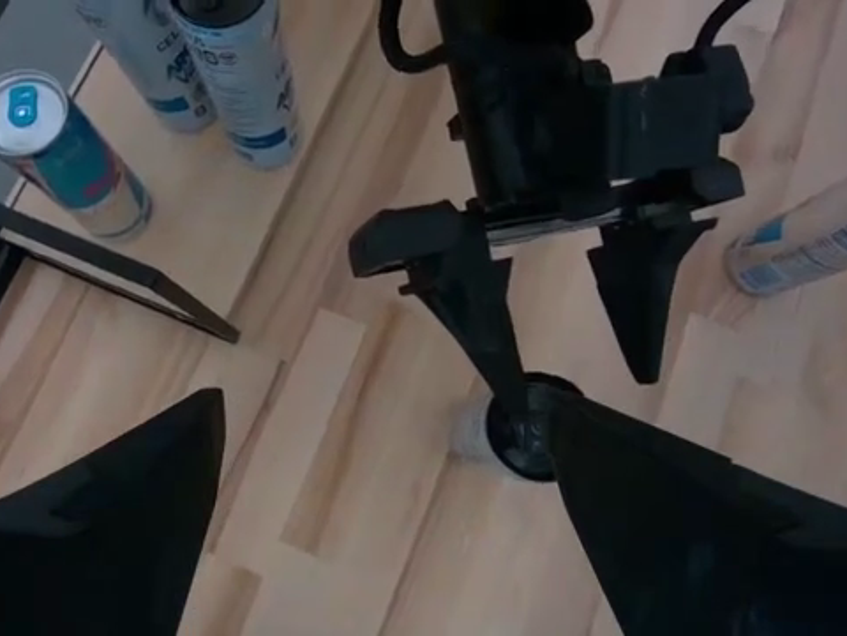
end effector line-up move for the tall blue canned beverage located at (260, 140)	72 millimeters to the left / 40 millimeters up
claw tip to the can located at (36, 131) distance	292 millimeters
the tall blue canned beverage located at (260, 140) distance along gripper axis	320 millimeters
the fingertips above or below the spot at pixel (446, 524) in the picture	above
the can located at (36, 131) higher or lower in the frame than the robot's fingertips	higher
